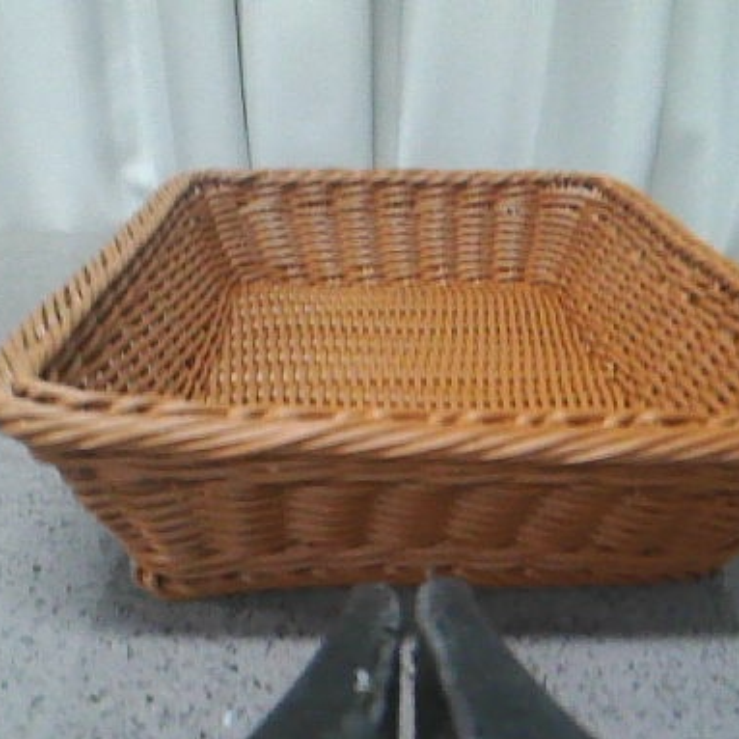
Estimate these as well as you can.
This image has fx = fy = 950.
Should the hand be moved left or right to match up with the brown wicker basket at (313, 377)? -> Left.
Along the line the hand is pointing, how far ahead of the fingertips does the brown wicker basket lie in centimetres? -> 28.2 centimeters.
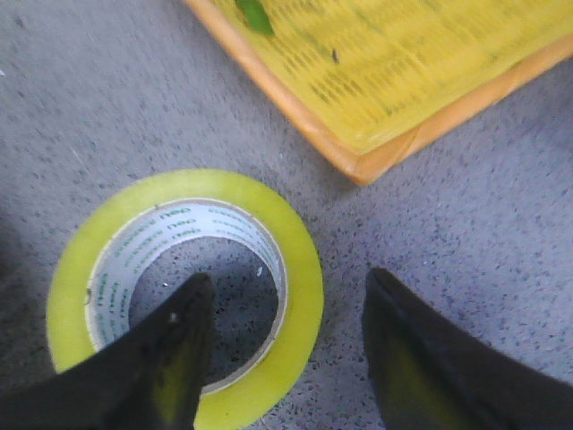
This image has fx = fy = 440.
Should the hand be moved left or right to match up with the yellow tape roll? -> Left.
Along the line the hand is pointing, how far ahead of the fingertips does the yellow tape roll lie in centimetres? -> 9.1 centimeters.
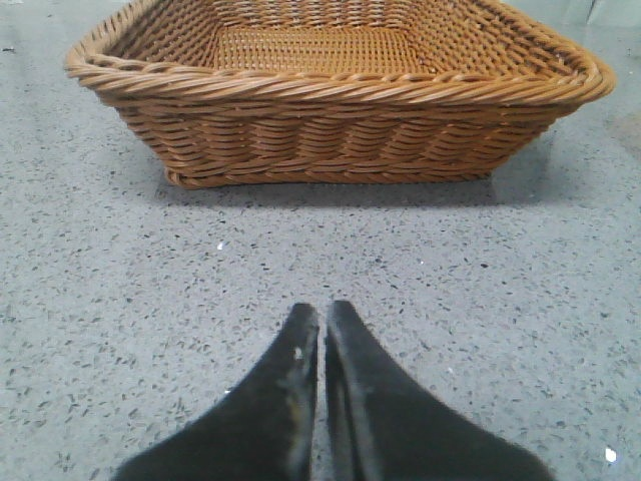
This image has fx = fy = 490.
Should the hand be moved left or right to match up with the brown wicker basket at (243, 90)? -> Left.
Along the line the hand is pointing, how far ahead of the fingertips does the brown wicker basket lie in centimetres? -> 10.2 centimeters.
